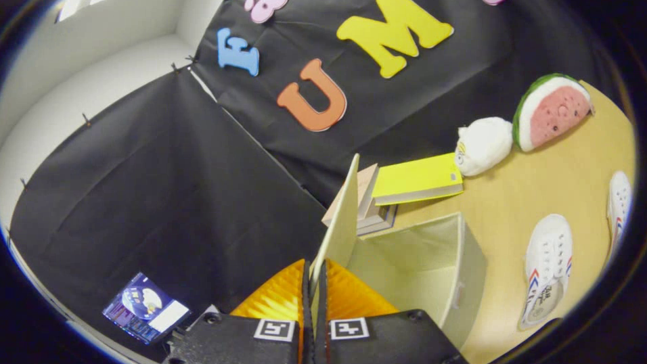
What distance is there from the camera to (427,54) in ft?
1.870

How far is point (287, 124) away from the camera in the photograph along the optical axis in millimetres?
1063

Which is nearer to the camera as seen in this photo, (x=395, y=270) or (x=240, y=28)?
(x=395, y=270)

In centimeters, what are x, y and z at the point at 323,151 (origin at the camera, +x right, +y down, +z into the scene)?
(0.2, -16.9, 106.6)

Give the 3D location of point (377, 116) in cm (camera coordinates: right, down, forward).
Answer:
(22.3, -29.9, 82.7)

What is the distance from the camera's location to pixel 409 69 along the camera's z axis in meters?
0.641

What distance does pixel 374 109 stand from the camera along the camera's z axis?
813 mm

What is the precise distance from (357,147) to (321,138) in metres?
0.187

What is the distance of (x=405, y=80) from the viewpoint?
0.678 metres

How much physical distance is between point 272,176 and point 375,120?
2.081 feet

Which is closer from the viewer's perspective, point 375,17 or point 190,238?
point 375,17

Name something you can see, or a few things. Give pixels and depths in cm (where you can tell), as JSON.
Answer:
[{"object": "watermelon-slice plush", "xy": [552, 111]}, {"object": "storage box lid", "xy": [342, 227]}, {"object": "yellow book", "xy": [420, 178], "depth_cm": 58.8}, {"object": "white sneaker", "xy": [546, 268]}, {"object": "small lit screen", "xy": [145, 306]}, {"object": "white plush toy", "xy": [484, 144], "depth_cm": 43.3}]

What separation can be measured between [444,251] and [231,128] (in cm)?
119.1

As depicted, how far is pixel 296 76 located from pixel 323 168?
540 mm

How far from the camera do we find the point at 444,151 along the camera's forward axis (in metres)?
0.772

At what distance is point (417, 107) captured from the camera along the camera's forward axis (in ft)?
2.370

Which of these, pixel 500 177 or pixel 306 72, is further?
pixel 306 72

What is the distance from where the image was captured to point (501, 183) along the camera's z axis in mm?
404
